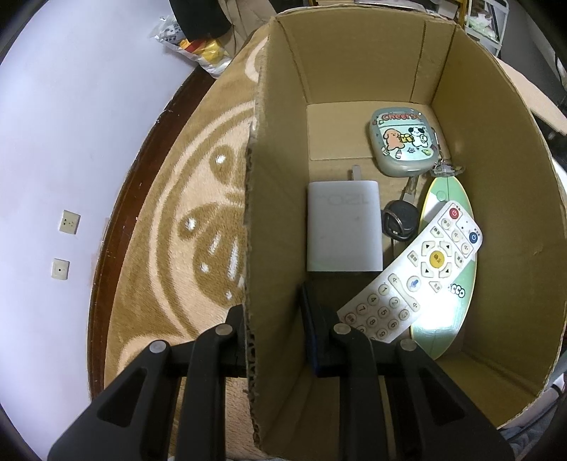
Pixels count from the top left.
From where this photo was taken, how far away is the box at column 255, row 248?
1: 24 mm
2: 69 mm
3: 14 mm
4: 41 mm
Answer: 2
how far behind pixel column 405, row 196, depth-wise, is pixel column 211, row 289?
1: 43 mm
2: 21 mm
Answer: 1
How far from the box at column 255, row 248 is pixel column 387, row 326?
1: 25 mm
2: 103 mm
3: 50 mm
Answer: 2
